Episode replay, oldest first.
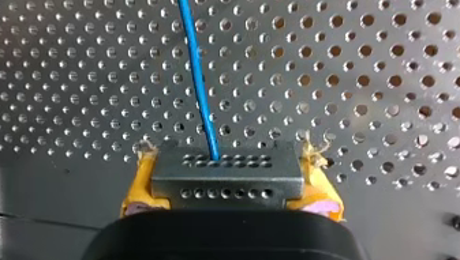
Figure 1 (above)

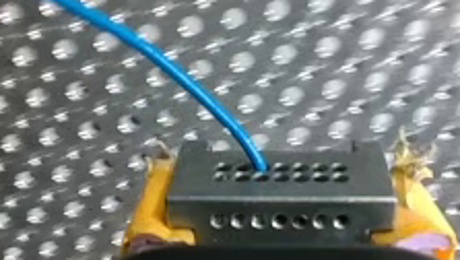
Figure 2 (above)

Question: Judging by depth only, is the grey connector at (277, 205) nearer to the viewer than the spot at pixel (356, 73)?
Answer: yes

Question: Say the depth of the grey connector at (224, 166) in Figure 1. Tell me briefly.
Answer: Around 12.2 cm.

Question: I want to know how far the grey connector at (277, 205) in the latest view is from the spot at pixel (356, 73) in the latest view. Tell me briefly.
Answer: Roughly 20.3 cm in a straight line.

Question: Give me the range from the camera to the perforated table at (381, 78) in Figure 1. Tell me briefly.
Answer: Roughly 29.9 cm from the viewpoint.

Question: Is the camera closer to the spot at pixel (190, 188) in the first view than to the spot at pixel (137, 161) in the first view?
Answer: yes

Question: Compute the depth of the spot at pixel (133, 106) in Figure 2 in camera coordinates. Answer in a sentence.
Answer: The camera is 33.3 cm from the spot at pixel (133, 106) in Figure 2.

